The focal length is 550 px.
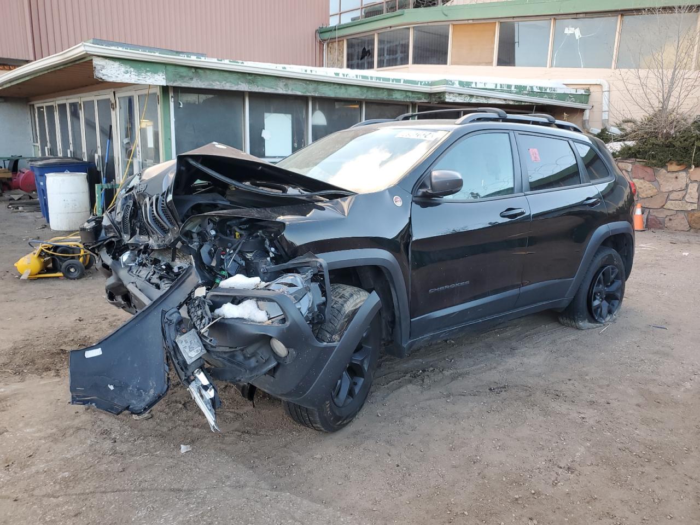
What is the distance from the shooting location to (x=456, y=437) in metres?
3.36

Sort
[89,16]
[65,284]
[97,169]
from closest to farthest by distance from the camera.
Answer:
1. [65,284]
2. [97,169]
3. [89,16]

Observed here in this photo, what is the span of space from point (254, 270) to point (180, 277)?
38cm

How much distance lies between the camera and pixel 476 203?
154 inches

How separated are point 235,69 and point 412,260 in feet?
19.3

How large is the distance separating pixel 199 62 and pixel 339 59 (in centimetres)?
1179

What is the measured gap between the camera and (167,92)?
8273mm

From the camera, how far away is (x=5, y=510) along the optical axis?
2.56m

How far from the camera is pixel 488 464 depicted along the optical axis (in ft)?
10.2

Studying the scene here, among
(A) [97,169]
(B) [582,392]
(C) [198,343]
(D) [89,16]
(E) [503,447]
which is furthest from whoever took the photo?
(D) [89,16]

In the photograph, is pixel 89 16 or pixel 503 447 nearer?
pixel 503 447

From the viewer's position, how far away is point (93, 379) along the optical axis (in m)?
2.61

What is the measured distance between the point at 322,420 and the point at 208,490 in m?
0.73

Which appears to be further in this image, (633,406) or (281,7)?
(281,7)

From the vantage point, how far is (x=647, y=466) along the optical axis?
311 cm

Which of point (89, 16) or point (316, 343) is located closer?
point (316, 343)

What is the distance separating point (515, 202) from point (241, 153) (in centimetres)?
214

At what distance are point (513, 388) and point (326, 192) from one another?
2.02 meters

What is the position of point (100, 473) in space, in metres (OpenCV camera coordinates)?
(-1.30, 1.10, 2.87)

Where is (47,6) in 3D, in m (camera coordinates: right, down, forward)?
(-7.78, -6.60, 14.16)

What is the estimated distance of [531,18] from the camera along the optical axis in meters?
15.0

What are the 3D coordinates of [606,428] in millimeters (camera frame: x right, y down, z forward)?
(1636, 1060, 3510)

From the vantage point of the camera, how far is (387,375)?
4141 mm
